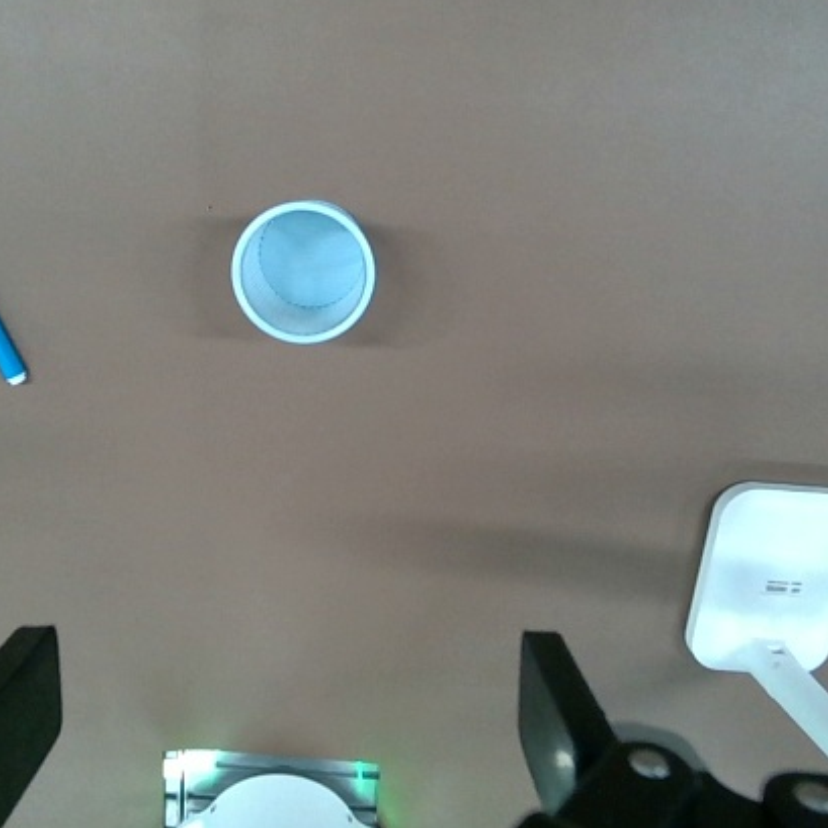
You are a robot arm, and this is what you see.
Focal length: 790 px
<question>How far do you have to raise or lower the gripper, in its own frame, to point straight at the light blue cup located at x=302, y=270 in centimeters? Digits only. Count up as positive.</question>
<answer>8.1</answer>
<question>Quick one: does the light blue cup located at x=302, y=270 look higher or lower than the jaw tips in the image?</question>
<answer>higher</answer>
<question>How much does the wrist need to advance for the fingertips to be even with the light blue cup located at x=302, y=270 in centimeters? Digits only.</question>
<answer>43.0</answer>
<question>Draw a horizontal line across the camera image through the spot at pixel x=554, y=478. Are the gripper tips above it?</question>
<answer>no</answer>
